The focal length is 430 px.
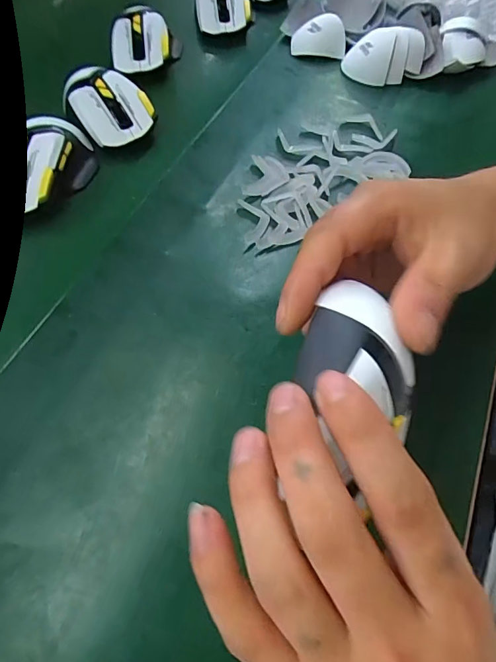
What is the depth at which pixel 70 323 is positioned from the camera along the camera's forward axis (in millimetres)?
302

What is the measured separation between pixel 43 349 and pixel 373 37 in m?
0.444

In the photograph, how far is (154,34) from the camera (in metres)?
0.449

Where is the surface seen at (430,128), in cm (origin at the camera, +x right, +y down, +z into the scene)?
(18.7, -20.8, 44.6)

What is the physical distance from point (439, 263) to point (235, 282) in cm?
16.0

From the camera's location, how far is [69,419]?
0.878 ft

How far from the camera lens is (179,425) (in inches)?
10.72

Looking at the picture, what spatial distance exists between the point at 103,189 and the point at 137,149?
63 mm

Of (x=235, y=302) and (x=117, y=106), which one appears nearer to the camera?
(x=235, y=302)

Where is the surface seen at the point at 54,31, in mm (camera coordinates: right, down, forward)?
(-241, -372, 541)

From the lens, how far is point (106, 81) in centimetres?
39.5

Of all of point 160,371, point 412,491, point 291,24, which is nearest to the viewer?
point 412,491

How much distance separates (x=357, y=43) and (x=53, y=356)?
447mm

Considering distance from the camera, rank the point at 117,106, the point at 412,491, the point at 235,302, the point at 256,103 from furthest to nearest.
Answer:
1. the point at 256,103
2. the point at 117,106
3. the point at 235,302
4. the point at 412,491

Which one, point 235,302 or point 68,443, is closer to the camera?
point 68,443

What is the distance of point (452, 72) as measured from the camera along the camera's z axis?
46.7 centimetres

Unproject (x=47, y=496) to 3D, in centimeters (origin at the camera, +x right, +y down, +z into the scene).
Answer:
(-11.3, 9.3, 24.5)

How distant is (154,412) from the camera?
27.5 cm

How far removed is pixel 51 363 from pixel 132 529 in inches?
4.70

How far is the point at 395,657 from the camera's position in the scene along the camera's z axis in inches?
5.43

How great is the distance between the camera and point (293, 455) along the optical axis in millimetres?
145

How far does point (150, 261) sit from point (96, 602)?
0.221 metres
